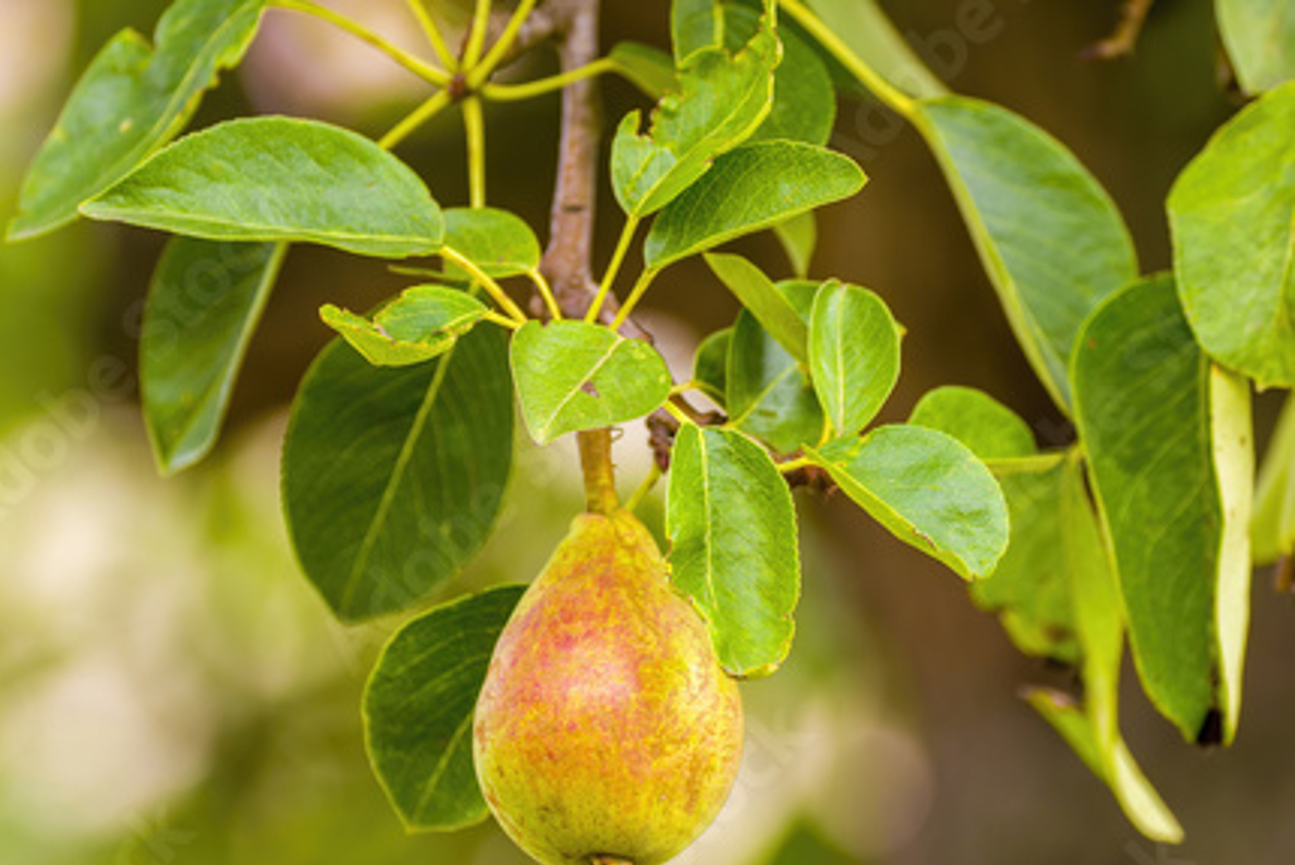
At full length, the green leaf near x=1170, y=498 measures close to 9.6 centimetres.
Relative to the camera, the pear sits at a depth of 39.5 centimetres.
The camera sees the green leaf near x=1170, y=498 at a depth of 48.8 centimetres.
